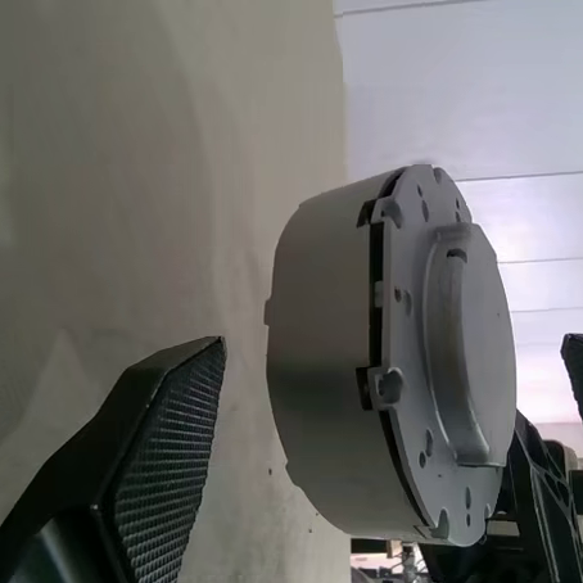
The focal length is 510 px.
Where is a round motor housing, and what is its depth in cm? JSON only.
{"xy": [389, 369], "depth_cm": 8.2}
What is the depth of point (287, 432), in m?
0.096
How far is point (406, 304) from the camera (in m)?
0.090
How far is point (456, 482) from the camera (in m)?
0.103
